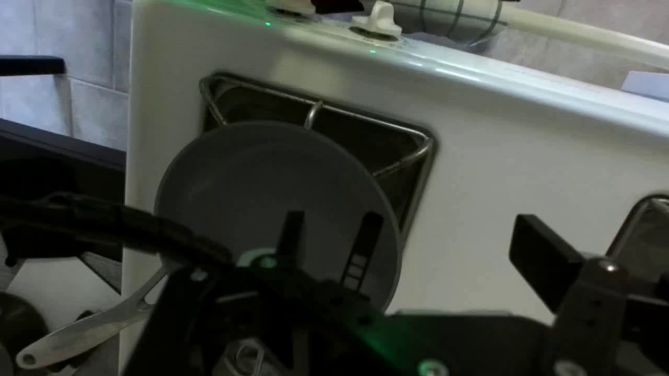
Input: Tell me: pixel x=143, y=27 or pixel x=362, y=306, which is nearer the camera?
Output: Pixel x=362, y=306
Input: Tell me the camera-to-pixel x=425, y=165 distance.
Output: Around 13.7 inches
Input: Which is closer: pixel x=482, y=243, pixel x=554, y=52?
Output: Pixel x=482, y=243
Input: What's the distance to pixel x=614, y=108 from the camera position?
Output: Around 12.3 inches
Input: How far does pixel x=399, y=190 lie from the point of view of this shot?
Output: Around 14.2 inches
